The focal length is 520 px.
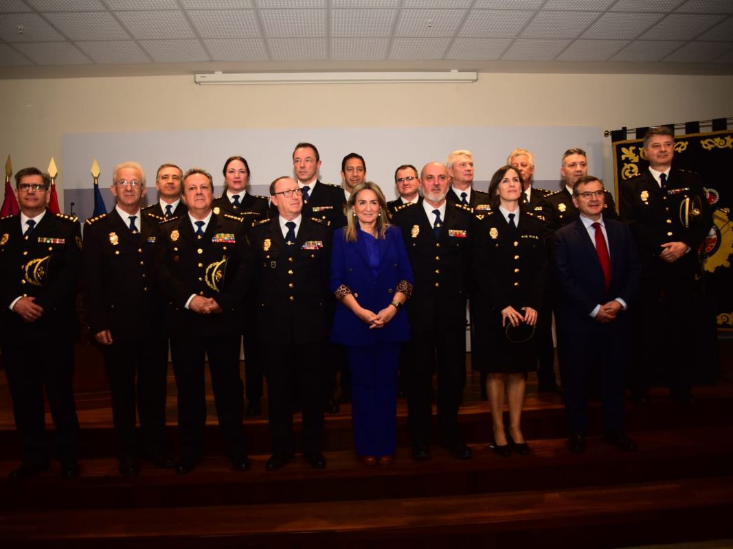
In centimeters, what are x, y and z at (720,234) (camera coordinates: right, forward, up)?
(374, 555, 42)

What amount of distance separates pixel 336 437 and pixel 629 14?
4.59m

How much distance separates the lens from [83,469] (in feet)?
10.1

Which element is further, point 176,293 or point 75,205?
point 75,205

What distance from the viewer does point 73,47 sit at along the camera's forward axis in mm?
5217

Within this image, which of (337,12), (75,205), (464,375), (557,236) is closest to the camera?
(557,236)

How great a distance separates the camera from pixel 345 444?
3.33 metres

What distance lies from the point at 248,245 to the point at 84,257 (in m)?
0.95

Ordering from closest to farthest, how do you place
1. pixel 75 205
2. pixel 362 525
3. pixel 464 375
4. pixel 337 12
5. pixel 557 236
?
pixel 362 525 < pixel 557 236 < pixel 464 375 < pixel 337 12 < pixel 75 205

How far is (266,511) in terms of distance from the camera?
2.74 metres

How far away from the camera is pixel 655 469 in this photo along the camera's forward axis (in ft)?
9.94

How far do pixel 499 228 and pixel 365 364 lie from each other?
110 cm

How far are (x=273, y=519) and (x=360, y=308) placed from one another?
3.81 feet

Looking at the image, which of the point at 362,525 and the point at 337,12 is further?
the point at 337,12

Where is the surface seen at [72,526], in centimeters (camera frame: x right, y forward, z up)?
(-149, 263, -128)

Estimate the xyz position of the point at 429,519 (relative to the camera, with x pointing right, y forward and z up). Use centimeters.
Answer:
(31, 263, -123)

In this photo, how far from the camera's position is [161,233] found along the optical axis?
2.95m

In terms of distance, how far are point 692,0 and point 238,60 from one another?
4358 mm

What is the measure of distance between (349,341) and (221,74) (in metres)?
4.35

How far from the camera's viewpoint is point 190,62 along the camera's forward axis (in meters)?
5.67

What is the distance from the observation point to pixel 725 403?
3.60 m

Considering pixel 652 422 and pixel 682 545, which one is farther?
pixel 652 422

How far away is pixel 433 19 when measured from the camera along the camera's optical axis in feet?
15.8
